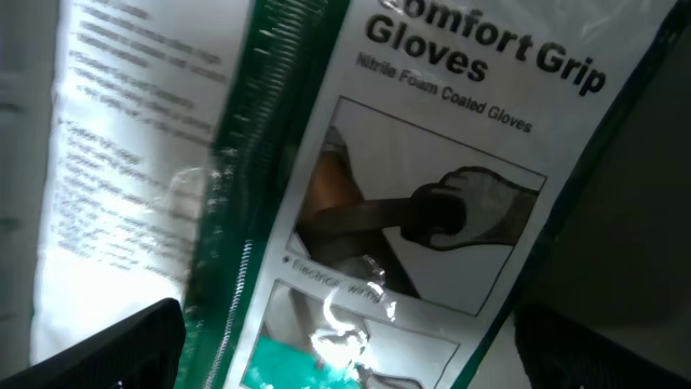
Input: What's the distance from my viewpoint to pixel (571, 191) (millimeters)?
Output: 82
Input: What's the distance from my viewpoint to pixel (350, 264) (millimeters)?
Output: 93
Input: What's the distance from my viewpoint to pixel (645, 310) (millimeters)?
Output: 87
